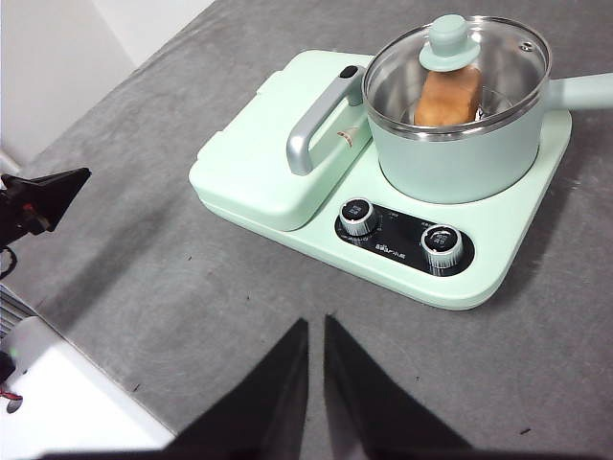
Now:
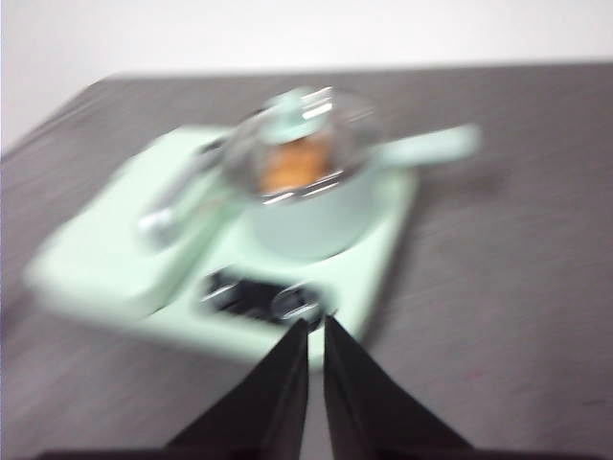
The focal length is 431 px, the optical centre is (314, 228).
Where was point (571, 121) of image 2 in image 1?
out of view
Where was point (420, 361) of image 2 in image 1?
[558, 325]
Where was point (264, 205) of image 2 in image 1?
[410, 139]
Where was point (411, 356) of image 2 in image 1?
[548, 319]
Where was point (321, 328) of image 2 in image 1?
[456, 275]
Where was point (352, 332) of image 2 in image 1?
[490, 284]
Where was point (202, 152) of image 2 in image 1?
[346, 77]
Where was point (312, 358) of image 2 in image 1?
[443, 304]
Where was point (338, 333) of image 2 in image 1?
on the gripper
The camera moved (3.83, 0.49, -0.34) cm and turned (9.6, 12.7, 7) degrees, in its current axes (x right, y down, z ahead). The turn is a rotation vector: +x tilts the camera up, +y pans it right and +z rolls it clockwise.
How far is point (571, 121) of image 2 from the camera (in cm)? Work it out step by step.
In image 1: out of view, so can't triangulate
Depth by eye ≈ 57.3 cm
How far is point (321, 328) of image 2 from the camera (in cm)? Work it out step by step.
In image 1: (456, 275)
Lens distortion: small
Without the rotation = (456, 275) rotated by (-9.6, -12.7, -7) degrees = (367, 334)
Disparity in x = 367 - 321 = 46 px
Pixels from centre = 367 - 314 = 53 px
Depth = (focal length · move right - pixels from centre · move ahead) / disparity = (431 · 3.83 - 53 · (-0.34)) / 46 = (1650.73 - (-18.02)) / 46 = 1668.75 / 46 = 36.3 cm
